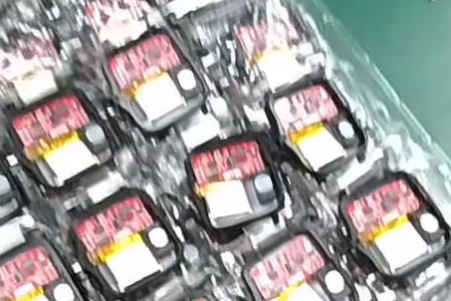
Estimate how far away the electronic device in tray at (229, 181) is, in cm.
29.3
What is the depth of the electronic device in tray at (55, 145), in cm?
29.2
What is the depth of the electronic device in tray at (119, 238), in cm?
28.2
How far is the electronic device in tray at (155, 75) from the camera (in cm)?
30.1
